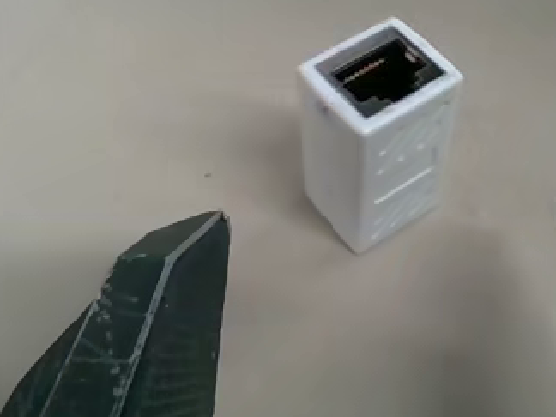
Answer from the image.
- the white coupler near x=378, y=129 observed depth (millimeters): 96
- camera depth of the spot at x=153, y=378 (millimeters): 67
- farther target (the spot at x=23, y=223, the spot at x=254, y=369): spot at x=23, y=223
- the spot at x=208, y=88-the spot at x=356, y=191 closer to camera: spot at x=356, y=191
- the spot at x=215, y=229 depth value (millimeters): 98
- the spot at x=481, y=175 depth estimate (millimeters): 124
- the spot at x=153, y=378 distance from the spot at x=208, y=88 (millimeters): 86
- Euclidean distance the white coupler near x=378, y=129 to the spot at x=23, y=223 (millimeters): 72
